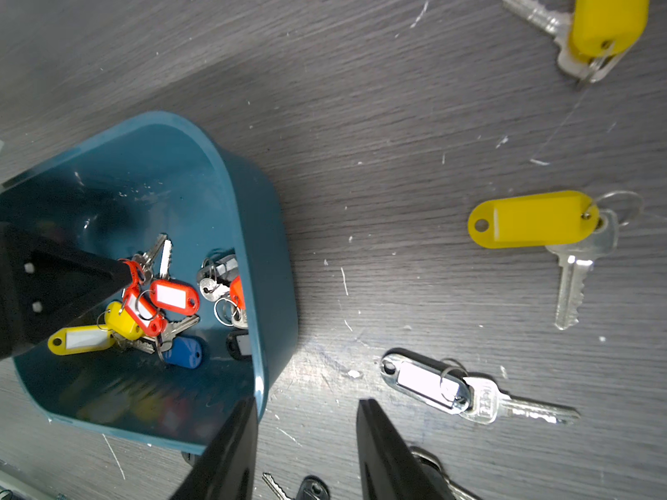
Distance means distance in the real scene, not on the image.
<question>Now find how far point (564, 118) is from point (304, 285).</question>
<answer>Best guess: 153 mm.</answer>
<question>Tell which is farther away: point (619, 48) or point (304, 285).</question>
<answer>Point (304, 285) is the farther one.</answer>
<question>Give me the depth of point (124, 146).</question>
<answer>It's roughly 146 mm from the lens.</answer>
